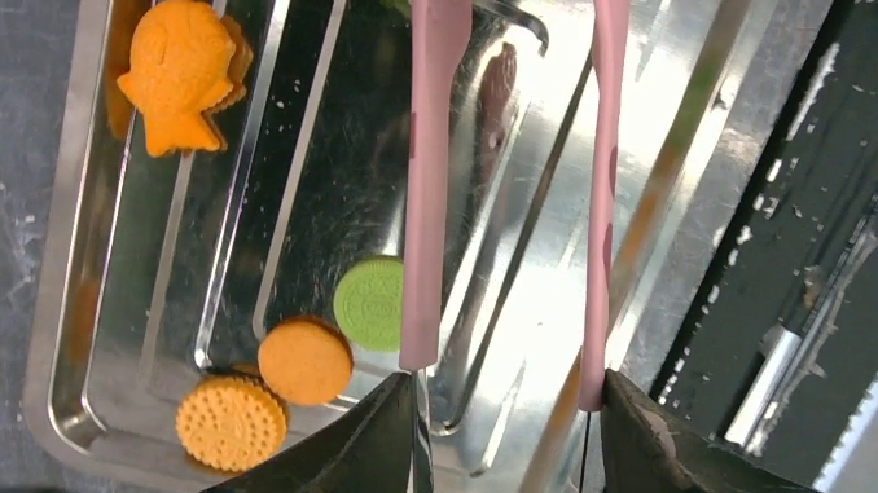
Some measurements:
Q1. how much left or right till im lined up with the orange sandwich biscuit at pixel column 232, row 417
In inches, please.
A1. left by 5.1 inches

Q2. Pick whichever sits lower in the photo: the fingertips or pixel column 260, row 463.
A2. pixel column 260, row 463

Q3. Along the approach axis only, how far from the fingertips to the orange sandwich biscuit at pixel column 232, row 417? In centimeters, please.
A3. 4.9 centimeters

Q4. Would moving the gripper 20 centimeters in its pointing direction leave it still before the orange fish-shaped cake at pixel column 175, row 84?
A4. no

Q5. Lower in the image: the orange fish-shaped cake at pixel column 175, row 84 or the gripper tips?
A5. the gripper tips

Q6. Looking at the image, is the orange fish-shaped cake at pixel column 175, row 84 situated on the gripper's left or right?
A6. left

